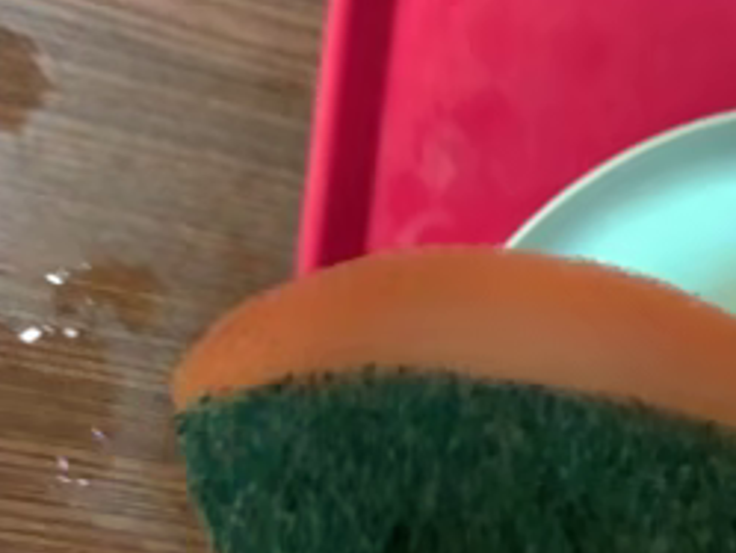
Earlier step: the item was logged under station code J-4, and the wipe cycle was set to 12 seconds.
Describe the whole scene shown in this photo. A sponge with an orange side and a dark green scouring side fills the lower part of the view. Behind it, a pale mint dish rests on a pinkish-red tray. The tray sits on a brown wood-grain surface with wet-looking patches and small shiny spots on the left.
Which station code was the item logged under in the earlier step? The item was logged under station code J-4.
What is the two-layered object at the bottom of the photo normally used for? Scrubbing and washing dishes
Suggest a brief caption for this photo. Scrubbing sponge by a tray
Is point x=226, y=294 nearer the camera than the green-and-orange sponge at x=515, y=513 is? No
